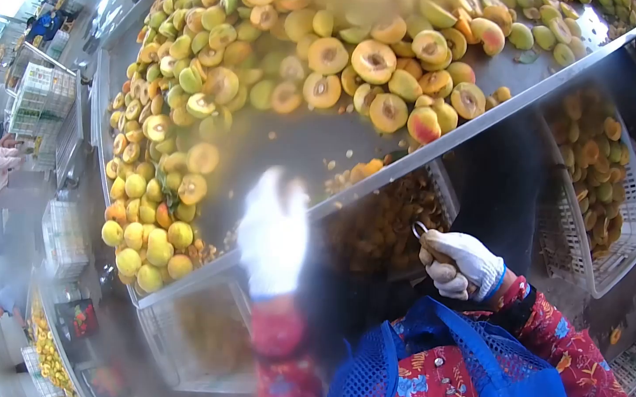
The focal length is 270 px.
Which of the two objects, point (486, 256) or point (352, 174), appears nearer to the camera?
point (486, 256)

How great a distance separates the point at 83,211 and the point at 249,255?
2115mm

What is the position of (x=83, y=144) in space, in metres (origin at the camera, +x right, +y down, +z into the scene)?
(-1.726, -0.433, 1.411)

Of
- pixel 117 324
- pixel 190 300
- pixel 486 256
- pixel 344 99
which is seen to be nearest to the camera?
pixel 486 256

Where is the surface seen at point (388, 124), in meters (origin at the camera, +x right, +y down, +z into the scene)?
(0.115, -0.121, 0.419)

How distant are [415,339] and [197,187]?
0.495m

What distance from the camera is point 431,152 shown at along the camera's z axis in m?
0.362

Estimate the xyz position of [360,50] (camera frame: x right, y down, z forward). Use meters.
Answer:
(0.070, -0.235, 0.380)

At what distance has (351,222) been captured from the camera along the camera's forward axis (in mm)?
636

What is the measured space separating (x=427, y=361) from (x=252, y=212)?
308 mm

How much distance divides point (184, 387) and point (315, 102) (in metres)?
0.971

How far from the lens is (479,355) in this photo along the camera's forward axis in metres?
0.203

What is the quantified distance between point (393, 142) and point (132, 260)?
594mm

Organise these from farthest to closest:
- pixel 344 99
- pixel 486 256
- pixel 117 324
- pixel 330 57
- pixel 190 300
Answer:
pixel 117 324
pixel 190 300
pixel 344 99
pixel 330 57
pixel 486 256

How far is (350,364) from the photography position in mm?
272

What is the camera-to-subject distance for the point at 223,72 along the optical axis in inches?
18.45

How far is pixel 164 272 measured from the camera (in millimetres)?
533

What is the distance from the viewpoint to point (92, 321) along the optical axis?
4.445ft

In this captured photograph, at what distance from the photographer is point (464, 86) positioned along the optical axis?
14.46 inches

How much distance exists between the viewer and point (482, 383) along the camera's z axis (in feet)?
0.546

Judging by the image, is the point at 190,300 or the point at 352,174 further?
the point at 190,300

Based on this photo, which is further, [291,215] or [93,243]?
[93,243]

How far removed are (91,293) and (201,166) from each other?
192.2 centimetres
